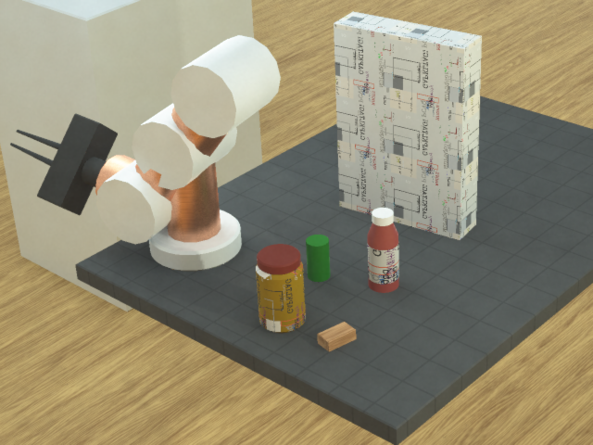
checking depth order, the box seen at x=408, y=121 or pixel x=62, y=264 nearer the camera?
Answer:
box seen at x=408, y=121
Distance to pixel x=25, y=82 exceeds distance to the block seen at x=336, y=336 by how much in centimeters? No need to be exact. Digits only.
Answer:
133
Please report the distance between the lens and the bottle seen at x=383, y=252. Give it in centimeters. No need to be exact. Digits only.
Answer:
174
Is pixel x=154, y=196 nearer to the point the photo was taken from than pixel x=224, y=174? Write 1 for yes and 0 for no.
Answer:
1
